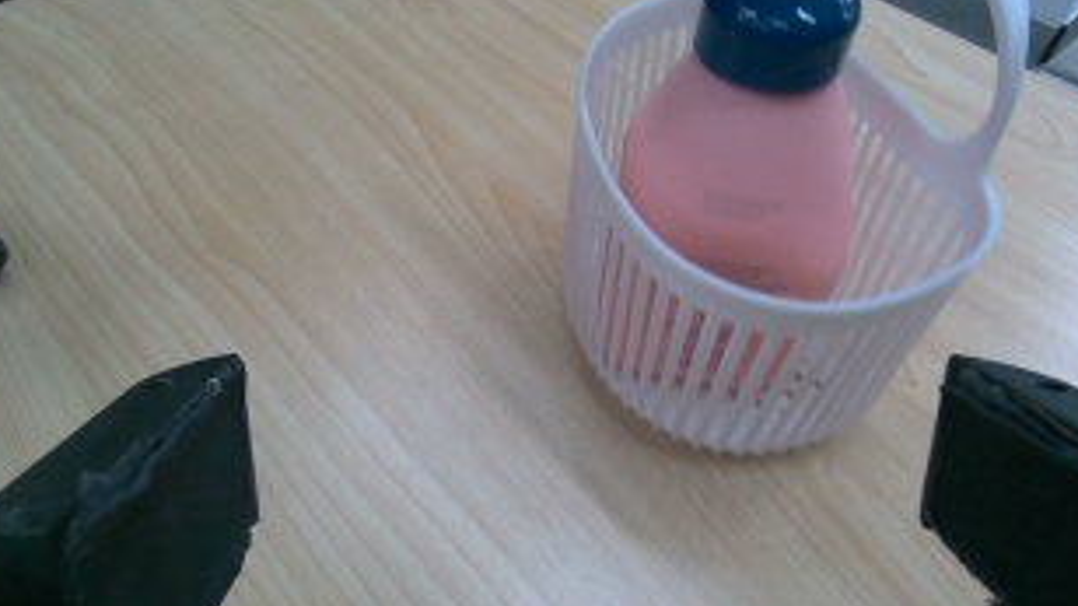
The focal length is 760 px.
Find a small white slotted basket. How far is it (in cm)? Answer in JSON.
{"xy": [750, 369], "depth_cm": 20.2}
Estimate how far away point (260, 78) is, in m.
0.383
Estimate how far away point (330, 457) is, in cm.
25.4
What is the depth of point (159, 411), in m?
0.076
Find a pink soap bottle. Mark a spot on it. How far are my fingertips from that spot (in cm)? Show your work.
Where the fingertips would meet: pixel (580, 387), depth ≈ 11.2 cm
Pink soap bottle: pixel (736, 169), depth ≈ 19.4 cm
Ahead = object depth − fingertip depth = 19.4 − 11.2 = 8.2 cm
Right of the fingertips ≈ 4.6 cm
Down from the fingertips ≈ -5.1 cm
Straight-line distance = √(ahead² + right² + down²) = √(8.2² + 4.6² + (-5.1)²) = 10.7 cm
